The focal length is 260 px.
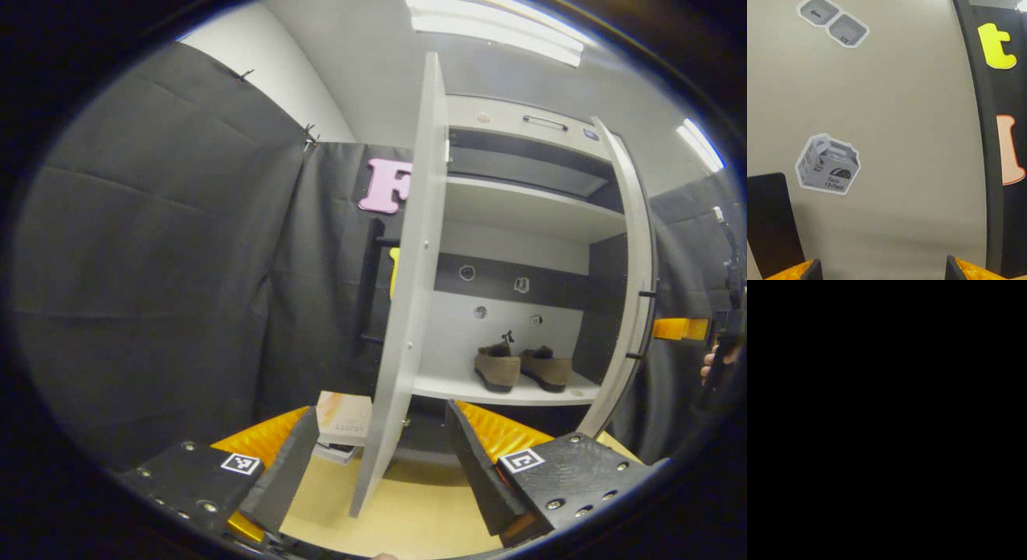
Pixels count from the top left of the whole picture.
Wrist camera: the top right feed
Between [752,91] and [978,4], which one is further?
[978,4]

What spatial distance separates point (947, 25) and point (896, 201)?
217 millimetres

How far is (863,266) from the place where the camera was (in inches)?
9.42

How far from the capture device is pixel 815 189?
239 millimetres

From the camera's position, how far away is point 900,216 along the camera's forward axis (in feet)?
0.79

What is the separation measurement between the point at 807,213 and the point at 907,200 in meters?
0.10

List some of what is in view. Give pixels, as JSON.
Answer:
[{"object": "black handle", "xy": [765, 224]}]

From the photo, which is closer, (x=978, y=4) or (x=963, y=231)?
(x=963, y=231)

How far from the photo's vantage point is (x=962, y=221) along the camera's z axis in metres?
0.24

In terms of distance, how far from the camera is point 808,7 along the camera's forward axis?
0.24 m

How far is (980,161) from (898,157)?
8.2 centimetres

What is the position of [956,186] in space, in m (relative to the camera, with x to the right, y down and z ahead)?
(0.069, 0.051, 0.242)

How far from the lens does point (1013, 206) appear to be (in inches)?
35.91

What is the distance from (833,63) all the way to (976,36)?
0.16 m

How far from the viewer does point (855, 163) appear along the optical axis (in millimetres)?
241

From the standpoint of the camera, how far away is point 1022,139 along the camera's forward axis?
953mm

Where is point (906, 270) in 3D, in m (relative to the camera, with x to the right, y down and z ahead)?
(0.022, 0.157, 0.240)
